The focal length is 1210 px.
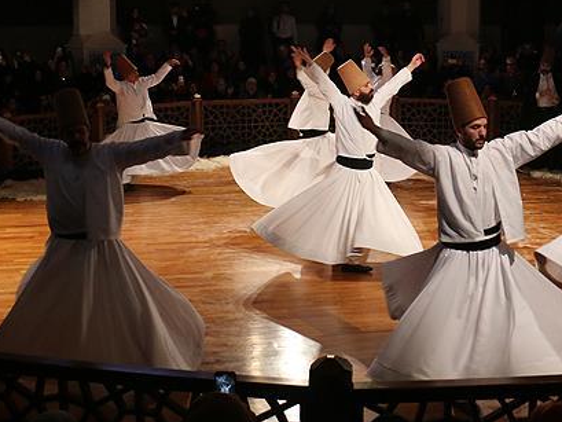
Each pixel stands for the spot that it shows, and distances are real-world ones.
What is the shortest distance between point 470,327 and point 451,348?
5.8 inches

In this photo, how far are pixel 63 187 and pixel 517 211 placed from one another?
7.92ft

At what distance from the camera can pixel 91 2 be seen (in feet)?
59.3

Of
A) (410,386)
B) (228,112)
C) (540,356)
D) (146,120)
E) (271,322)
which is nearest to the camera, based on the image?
(410,386)

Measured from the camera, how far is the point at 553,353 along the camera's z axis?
6.12 meters

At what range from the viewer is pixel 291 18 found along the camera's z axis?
20173mm

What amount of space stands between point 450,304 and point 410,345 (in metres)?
0.29

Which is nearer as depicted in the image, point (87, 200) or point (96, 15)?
point (87, 200)

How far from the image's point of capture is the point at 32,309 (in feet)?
21.5

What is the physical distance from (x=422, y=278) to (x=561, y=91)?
10.0 metres

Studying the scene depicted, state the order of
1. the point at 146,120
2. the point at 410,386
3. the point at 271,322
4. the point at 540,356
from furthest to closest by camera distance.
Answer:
the point at 146,120 > the point at 271,322 > the point at 540,356 > the point at 410,386

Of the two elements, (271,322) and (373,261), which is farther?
(373,261)

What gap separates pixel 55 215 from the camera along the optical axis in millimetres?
6625

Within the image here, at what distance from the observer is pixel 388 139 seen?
20.7 feet

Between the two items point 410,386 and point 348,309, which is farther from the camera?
point 348,309

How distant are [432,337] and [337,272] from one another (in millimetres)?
3638

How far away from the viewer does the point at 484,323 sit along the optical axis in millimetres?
6146

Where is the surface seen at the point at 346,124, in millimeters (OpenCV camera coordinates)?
(530, -695, 9736)

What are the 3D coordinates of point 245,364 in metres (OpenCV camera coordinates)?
(-0.22, 0.94, 7.41)

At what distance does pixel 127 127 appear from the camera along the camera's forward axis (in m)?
13.6

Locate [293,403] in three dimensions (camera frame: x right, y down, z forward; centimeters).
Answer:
(4, 64, 406)

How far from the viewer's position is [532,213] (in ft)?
41.3

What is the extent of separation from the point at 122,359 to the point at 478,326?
6.19ft
